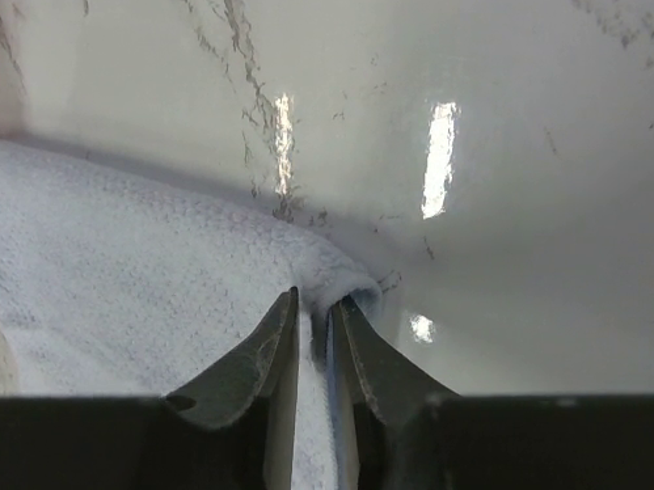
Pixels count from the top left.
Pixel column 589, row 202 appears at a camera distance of 11.6 cm.
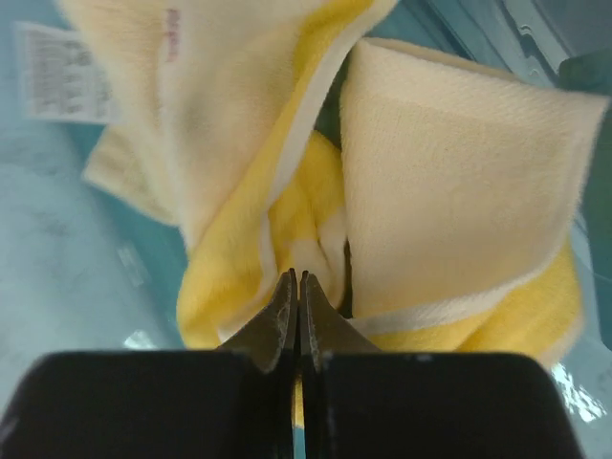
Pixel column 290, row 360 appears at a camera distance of 7.3 cm.
